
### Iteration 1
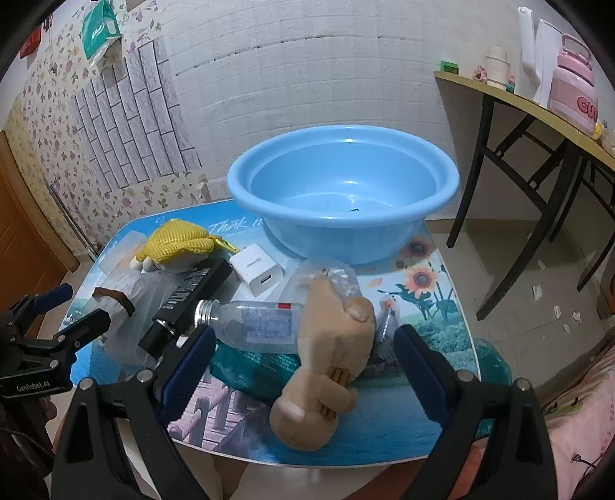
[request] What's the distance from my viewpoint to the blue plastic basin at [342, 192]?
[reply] 34.4 centimetres

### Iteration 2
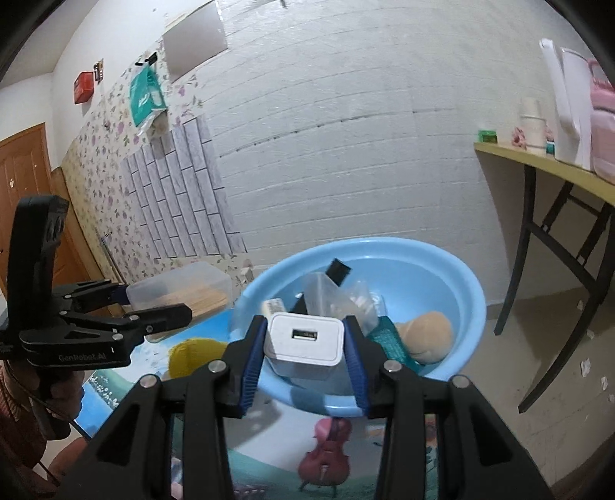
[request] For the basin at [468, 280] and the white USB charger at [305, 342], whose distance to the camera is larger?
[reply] the basin
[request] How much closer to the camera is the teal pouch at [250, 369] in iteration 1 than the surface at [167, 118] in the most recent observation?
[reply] 56.6 centimetres
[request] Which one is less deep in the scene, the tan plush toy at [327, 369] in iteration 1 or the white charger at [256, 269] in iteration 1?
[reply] the tan plush toy

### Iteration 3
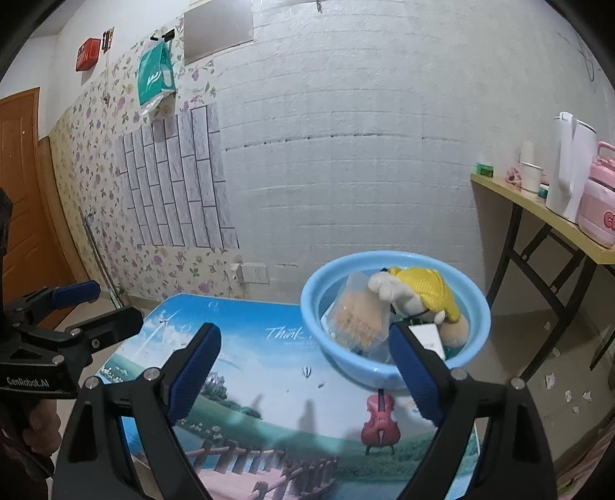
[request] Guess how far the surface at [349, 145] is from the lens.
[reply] 68.4 centimetres
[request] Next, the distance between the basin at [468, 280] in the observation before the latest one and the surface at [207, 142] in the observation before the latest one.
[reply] 89.9 centimetres
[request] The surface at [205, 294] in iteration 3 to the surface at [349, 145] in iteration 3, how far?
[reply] 95.8 centimetres
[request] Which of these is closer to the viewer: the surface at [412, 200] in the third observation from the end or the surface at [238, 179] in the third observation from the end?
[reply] the surface at [238, 179] in the third observation from the end
